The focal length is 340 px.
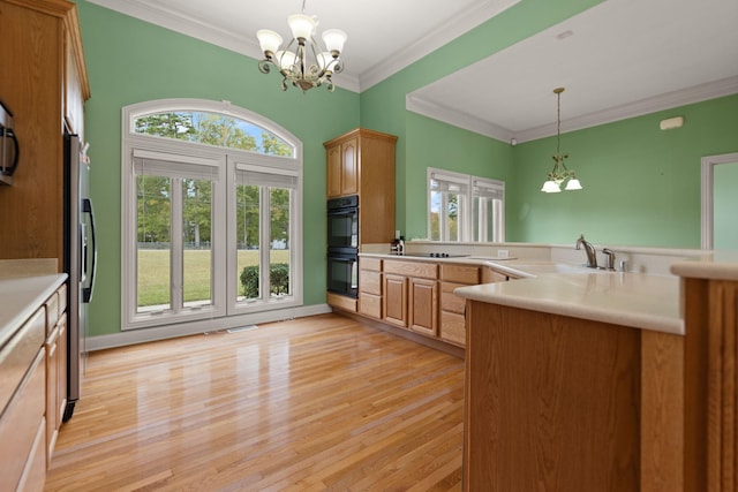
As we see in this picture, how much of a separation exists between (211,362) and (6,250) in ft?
5.32

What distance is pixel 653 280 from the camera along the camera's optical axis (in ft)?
5.08

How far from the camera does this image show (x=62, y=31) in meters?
1.94

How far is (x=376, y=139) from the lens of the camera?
14.6ft

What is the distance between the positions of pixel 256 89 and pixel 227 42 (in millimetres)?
581

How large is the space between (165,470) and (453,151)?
510cm

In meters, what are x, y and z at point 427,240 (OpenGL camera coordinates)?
(0.79, 0.08, -4.57)

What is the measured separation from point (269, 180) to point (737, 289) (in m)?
4.30

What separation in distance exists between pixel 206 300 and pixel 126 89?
2.37 metres

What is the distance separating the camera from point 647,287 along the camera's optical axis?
52.2 inches

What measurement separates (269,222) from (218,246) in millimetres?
699

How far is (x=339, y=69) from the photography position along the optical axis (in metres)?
2.57

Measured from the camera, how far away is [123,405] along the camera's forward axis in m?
2.22

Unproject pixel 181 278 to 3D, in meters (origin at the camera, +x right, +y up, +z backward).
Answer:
(-2.11, -0.36, -3.80)

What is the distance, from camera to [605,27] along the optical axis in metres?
3.16

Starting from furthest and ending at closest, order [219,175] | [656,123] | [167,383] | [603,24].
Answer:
[656,123], [219,175], [603,24], [167,383]

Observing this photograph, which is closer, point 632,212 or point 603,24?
point 603,24

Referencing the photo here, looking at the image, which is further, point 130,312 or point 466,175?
point 466,175

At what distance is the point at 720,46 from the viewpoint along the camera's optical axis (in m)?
3.56

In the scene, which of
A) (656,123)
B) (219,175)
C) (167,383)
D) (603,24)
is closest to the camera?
(167,383)

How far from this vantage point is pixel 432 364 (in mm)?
2980

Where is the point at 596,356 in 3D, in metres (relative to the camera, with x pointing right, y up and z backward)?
(0.63, -0.31, -0.93)

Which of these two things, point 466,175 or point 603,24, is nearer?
point 603,24
